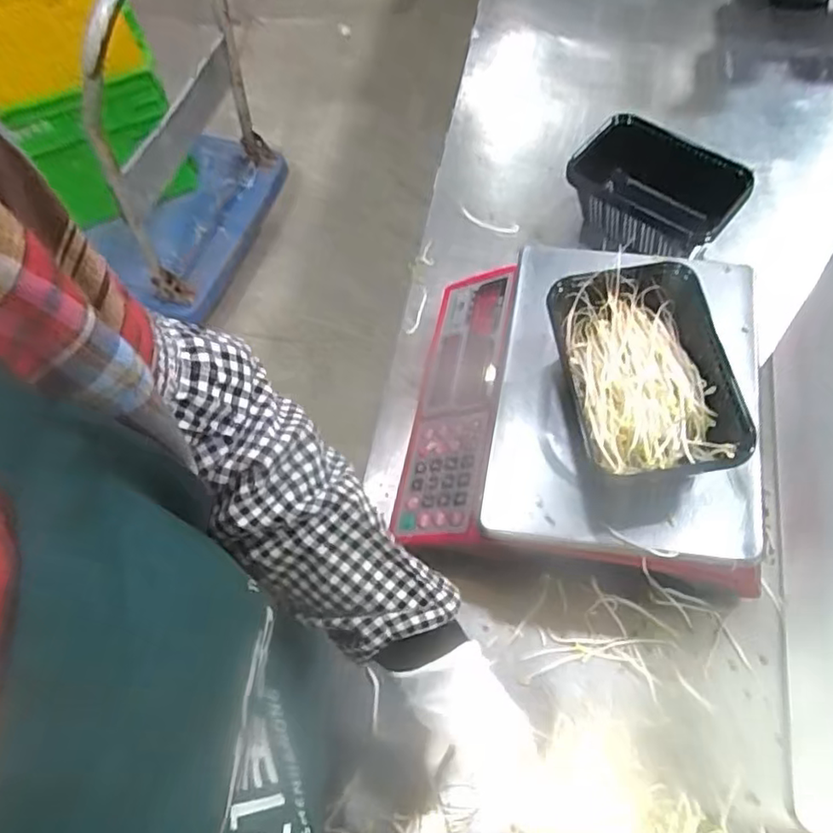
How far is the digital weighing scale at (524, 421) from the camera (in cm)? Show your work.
Endpoints: (397, 486), (762, 486)
Actual span ≈ 33.5 cm
Span in pixels = 762 - 397 = 365 px
Focal length ≈ 630 px
Depth = focal length * actual span / span in pixels = 630 * 33.5 / 365 = 57.8 cm
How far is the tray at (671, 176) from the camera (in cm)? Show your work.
Endpoints: (570, 157), (724, 229)
Actual span ≈ 19.1 cm
Span in pixels = sqrt((724 - 570)^2 + (229 - 157)^2) = 170 px
Depth = focal length * actual span / span in pixels = 630 * 19.1 / 170 = 70.8 cm
